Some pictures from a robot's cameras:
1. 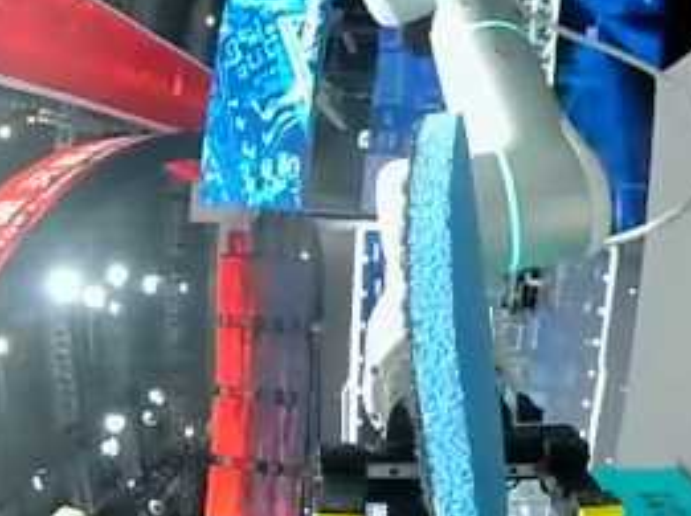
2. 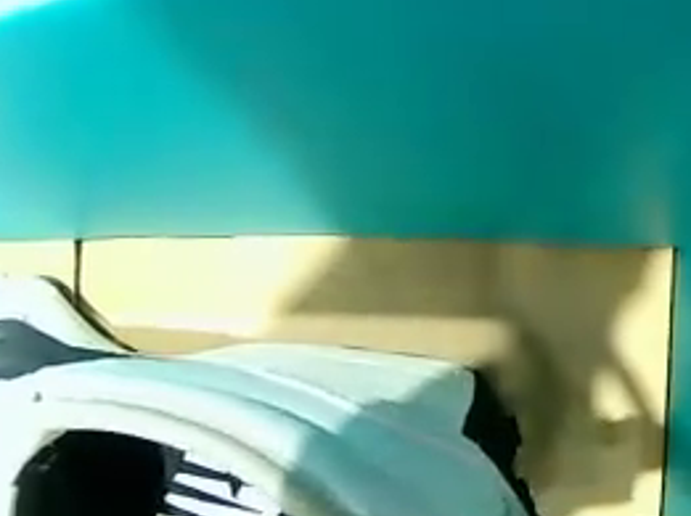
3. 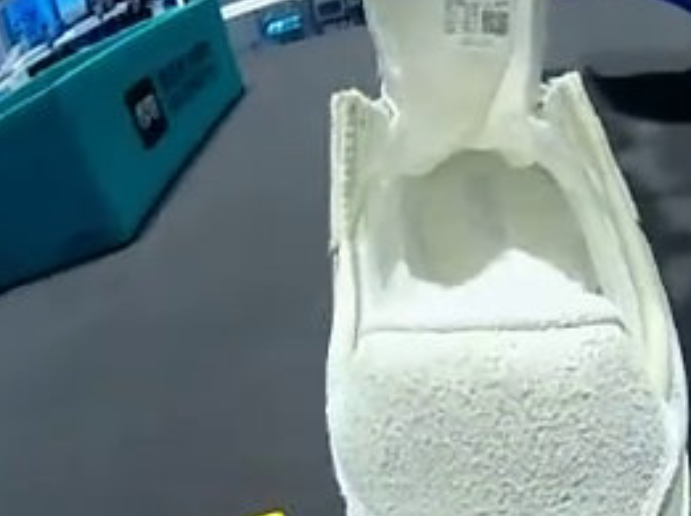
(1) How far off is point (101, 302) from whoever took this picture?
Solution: roughly 0.37 m
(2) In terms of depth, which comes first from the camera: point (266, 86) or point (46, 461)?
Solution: point (46, 461)
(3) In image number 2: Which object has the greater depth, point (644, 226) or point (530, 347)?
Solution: point (530, 347)
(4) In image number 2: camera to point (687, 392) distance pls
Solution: roughly 0.14 m
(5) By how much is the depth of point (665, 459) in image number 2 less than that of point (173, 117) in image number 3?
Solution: 0.37 m
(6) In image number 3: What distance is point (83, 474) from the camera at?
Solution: roughly 0.24 m
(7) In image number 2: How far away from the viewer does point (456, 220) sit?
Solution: roughly 0.15 m
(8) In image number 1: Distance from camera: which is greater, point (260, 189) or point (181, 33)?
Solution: point (181, 33)
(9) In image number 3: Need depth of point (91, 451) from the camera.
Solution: roughly 0.25 m
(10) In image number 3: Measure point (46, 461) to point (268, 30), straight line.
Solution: roughly 5.54 m
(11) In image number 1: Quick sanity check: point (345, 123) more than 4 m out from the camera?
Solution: no
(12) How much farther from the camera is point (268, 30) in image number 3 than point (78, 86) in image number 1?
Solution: 1.13 m
